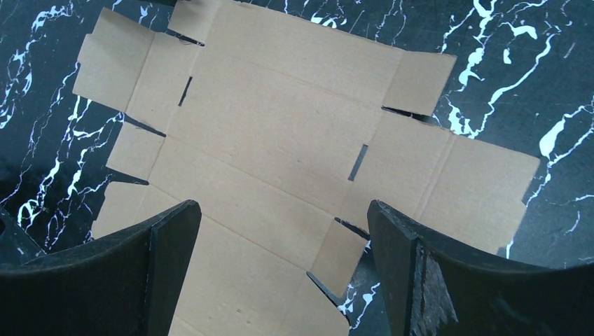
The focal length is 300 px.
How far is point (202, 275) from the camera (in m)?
0.27
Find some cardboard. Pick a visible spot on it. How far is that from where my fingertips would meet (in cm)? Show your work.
Where the fingertips would meet: at (281, 207), depth ≈ 14.9 cm
Cardboard: at (263, 101), depth ≈ 26.2 cm
Ahead = object depth - fingertip depth = 26.2 - 14.9 = 11.3 cm
Right of the fingertips ≈ -2.2 cm
Down from the fingertips ≈ -7.8 cm
Total distance = √(ahead² + right² + down²) = √(11.3² + (-2.2)² + (-7.8)²) = 13.9 cm
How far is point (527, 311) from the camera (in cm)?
5.3
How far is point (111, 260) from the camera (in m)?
0.08
